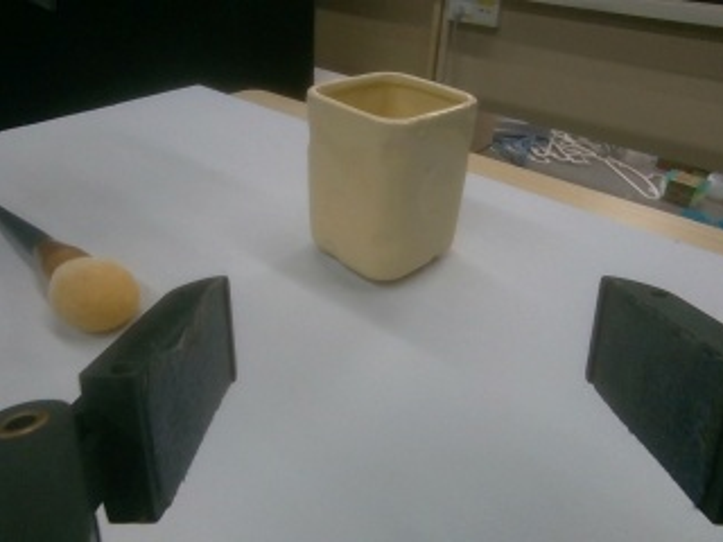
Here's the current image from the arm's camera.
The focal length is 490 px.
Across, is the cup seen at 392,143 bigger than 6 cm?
yes

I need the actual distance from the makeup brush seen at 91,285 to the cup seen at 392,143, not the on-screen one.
Around 17.8 cm.

